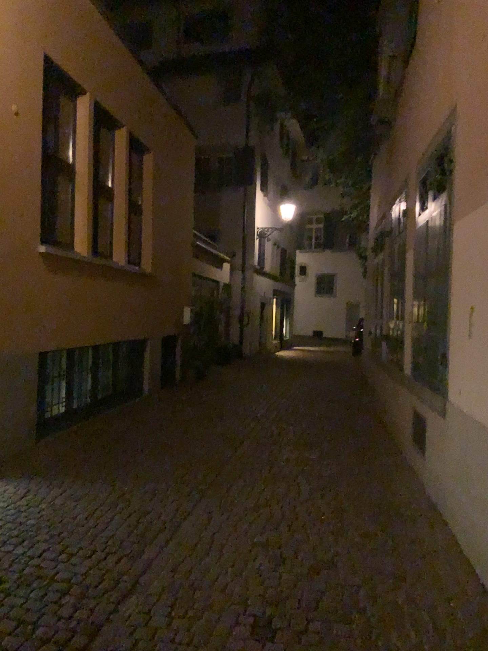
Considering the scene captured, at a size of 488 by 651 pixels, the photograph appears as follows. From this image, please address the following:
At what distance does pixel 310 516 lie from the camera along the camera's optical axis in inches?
158

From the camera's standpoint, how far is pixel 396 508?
13.6 ft

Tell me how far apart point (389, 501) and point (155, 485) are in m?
1.95

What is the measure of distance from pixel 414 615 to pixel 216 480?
237 cm

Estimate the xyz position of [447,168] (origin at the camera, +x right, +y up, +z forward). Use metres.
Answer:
(1.55, 1.15, 4.12)

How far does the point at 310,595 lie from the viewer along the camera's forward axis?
9.63ft

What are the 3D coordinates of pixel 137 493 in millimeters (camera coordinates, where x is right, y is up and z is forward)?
(-868, -1435, 4445)

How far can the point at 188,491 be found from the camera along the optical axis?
4.57m

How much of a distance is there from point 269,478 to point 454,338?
209cm

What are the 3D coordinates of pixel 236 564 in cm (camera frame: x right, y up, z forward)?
(-4, -149, 328)

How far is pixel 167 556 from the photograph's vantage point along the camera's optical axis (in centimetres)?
337

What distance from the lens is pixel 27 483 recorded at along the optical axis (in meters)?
4.43

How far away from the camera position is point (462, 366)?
3.70m

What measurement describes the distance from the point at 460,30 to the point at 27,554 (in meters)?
4.48

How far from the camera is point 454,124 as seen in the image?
3.91m

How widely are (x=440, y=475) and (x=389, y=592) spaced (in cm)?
135

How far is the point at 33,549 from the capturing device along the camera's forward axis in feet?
11.0
